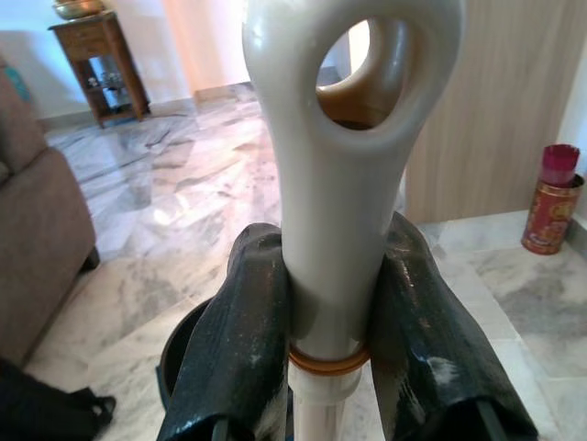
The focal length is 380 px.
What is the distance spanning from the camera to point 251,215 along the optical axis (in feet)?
4.991

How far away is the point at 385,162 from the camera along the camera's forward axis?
0.196 ft

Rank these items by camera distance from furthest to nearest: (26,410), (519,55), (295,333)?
(519,55) → (26,410) → (295,333)

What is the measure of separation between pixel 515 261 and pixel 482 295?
173mm

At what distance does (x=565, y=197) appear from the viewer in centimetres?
97.8

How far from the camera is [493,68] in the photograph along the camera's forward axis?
97.9 cm

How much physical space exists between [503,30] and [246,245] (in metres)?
1.096

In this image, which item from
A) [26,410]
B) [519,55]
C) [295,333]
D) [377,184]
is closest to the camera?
[377,184]

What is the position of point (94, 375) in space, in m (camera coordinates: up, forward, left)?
(-0.436, 1.019, 0.552)

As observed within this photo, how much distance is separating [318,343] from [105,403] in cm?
106.3

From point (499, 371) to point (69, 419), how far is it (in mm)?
1063

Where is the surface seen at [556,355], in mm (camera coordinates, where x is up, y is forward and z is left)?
(-325, 870, -610)

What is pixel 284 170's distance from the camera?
64mm

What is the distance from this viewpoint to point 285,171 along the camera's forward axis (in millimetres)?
63

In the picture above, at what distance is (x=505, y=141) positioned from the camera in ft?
3.636

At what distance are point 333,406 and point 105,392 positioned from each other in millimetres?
1082

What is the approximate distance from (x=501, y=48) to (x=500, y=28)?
5.0cm

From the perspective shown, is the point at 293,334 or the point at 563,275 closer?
the point at 293,334

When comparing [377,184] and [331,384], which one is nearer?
[377,184]

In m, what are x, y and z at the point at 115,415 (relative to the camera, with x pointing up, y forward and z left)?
(-0.493, 0.919, 0.446)

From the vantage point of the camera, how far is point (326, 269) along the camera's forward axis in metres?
0.069

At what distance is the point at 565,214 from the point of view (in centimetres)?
100.7
